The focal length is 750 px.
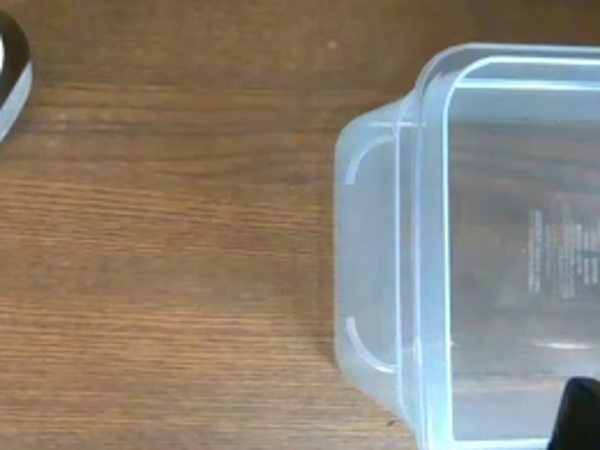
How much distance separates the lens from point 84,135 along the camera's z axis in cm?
28.3

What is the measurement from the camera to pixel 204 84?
0.980ft

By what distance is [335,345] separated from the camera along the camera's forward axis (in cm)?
31.8

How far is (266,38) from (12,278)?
140 mm

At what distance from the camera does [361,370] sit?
0.319 meters

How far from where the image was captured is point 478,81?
9.15 inches

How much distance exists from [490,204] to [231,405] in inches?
5.53

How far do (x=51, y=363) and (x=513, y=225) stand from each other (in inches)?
8.02

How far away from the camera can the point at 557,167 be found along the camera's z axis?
0.351 meters

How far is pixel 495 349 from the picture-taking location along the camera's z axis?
34.2cm

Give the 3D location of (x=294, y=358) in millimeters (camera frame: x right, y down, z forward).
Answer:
(-4, 54, 313)

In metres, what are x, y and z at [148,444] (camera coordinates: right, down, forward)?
(-0.060, 0.085, 0.293)

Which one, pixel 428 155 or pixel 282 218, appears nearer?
pixel 428 155

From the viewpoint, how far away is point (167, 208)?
0.294 metres

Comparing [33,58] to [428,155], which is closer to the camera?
[428,155]

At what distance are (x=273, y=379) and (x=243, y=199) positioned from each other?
7.3 centimetres

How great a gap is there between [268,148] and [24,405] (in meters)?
0.138

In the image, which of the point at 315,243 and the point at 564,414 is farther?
the point at 315,243

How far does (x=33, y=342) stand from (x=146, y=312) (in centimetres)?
4.4

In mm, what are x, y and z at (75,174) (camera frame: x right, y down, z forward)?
(-88, -20, 282)

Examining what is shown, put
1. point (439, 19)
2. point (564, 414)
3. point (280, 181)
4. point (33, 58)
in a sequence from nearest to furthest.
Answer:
point (564, 414), point (33, 58), point (280, 181), point (439, 19)

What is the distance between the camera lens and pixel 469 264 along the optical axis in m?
0.337

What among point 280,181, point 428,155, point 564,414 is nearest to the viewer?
point 564,414
